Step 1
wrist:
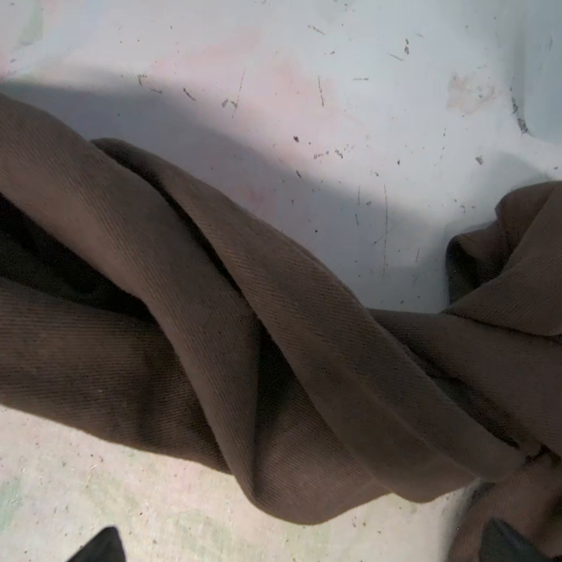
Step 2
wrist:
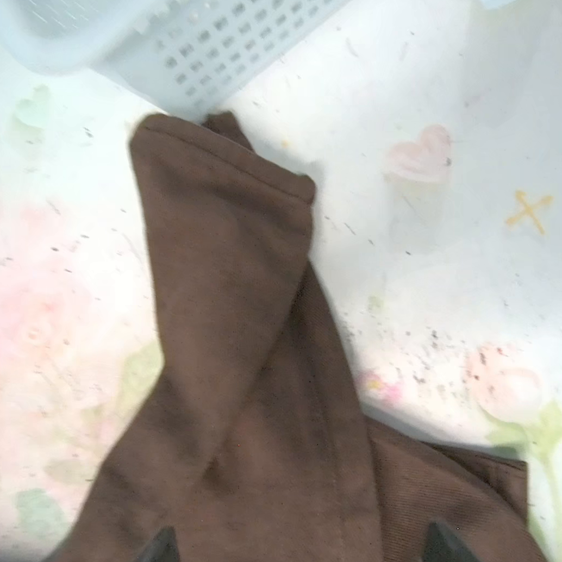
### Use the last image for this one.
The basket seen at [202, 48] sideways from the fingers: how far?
The left/right gap between the gripper fingers and the basket seen at [202, 48] measures 4.8cm to the left.

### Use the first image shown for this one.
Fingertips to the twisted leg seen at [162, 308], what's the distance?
Distance from the claw tips to the twisted leg seen at [162, 308] is estimated at 8.7cm.

